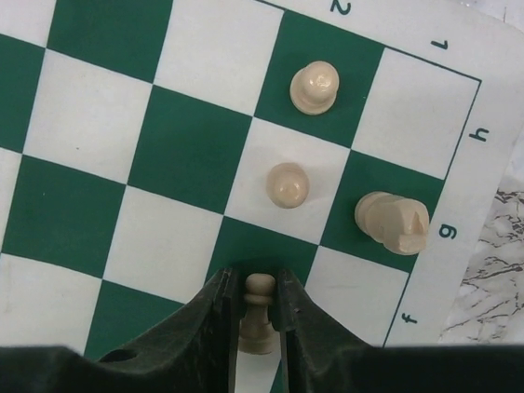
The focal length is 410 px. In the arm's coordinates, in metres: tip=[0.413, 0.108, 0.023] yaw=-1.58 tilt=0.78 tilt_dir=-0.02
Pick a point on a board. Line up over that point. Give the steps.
Board: at (90, 123)
Spot straight below the gripper: (257, 277)
Error right in the picture ≈ -0.059 m
Error up in the picture ≈ 0.055 m
Picture right, in the arm's axes = (cos(yaw), sin(yaw)) = (cos(-1.58), sin(-1.58)) = (-0.009, -1.000)
Picture up, in the arm's axes = (-sin(yaw), cos(yaw)) = (1.000, -0.009)
Move = error right × picture right + error up × picture up = -0.059 × (-0.009, -1.000) + 0.055 × (1.000, -0.009) = (0.056, 0.059) m
Goal = tip + move = (0.413, 0.108) + (0.056, 0.059) = (0.469, 0.167) m
Length of the move = √(0.056² + 0.059²) = 0.081 m
Lined up to begin with (within 0.02 m)? 0.081 ≥ 0.02, so no
